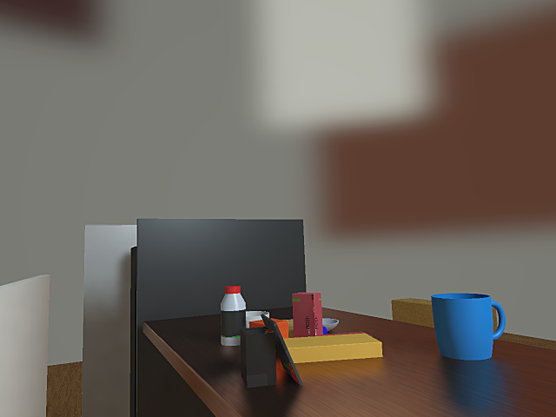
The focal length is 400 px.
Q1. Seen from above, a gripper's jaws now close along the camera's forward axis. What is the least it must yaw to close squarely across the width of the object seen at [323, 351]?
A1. 7 deg

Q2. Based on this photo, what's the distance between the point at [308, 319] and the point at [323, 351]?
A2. 0.154 metres

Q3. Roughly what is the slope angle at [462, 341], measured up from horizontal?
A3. 83 deg

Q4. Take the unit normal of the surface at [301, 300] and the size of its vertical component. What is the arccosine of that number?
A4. 90 deg

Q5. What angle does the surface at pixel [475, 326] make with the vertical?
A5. 3 deg

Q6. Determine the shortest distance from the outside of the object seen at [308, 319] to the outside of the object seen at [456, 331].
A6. 0.214 metres

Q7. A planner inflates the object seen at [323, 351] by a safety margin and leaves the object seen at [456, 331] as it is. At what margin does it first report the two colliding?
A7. 0.089 metres

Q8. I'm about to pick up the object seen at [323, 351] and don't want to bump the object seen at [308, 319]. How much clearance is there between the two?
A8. 0.066 metres

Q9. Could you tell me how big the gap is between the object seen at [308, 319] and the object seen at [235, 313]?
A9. 0.093 metres

